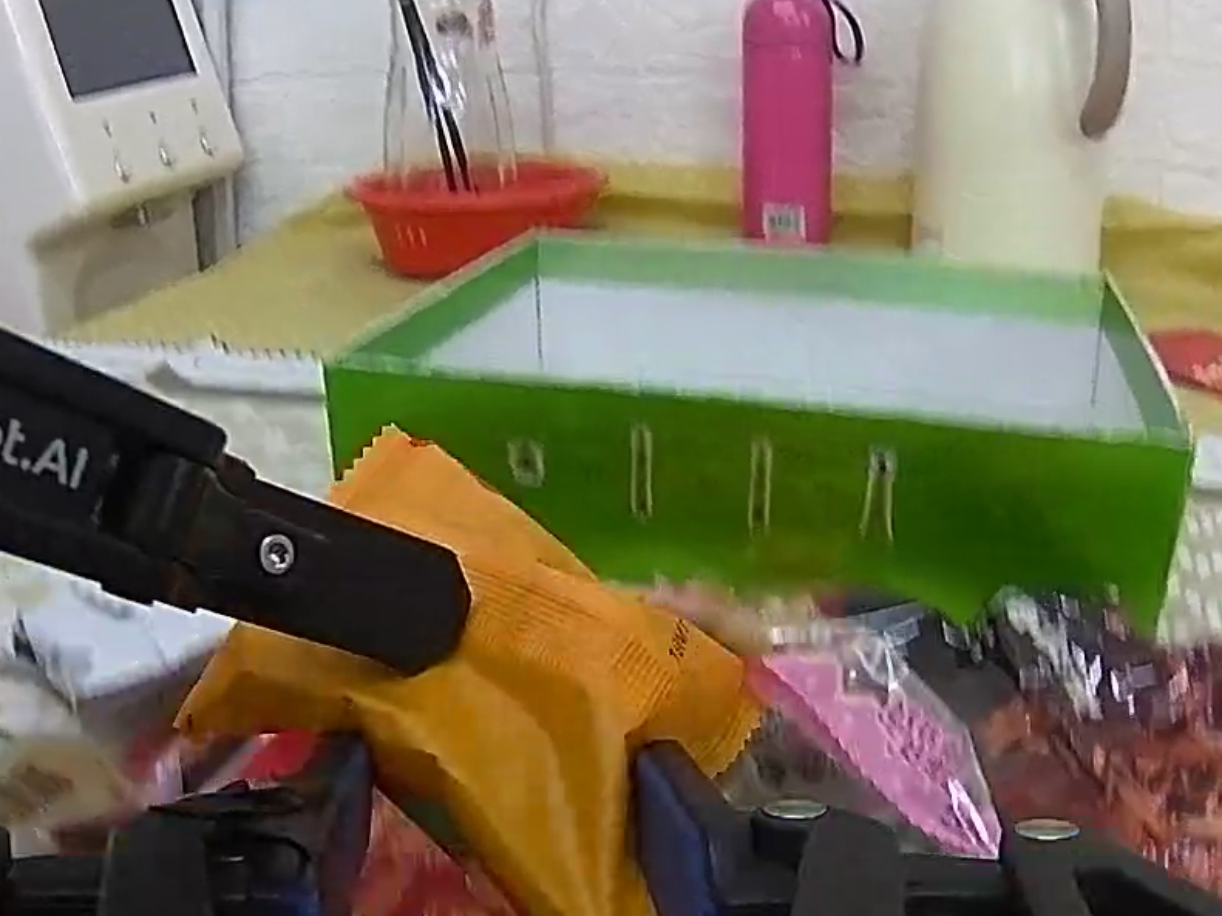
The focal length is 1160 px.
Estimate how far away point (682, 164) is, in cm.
85.0
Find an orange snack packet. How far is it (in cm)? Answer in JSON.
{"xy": [521, 734], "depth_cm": 13.4}
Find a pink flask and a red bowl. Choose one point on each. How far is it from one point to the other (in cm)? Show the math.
Pink flask: at (788, 30), depth ≈ 71.5 cm
Red bowl: at (436, 232), depth ≈ 74.7 cm
Gap across the image ≈ 27.2 cm
Depth gap = 74.7 - 71.5 = 3.2 cm
Total distance = √(gap across the image² + depth gap²) = √(27.2² + 3.2²) = 27.4 cm
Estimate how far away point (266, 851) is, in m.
0.091
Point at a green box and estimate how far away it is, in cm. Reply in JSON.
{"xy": [736, 413], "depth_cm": 33.3}
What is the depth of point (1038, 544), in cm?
31.3
